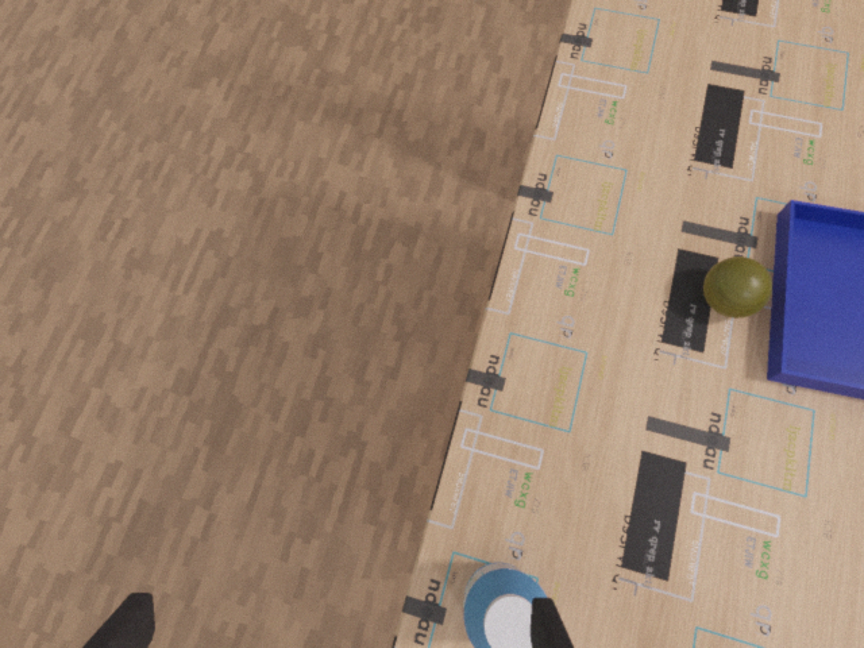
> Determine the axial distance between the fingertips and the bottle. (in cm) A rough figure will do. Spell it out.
sixteen centimetres
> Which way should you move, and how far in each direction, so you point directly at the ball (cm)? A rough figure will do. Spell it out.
right twenty-six centimetres / up three centimetres
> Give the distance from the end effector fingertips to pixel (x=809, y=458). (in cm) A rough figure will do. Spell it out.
forty-five centimetres
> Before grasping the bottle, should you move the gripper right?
yes
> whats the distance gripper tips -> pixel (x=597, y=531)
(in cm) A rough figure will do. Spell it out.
thirty-five centimetres
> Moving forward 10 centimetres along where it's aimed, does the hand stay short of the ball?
yes
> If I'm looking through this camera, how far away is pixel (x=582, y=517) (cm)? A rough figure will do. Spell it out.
forty-six centimetres
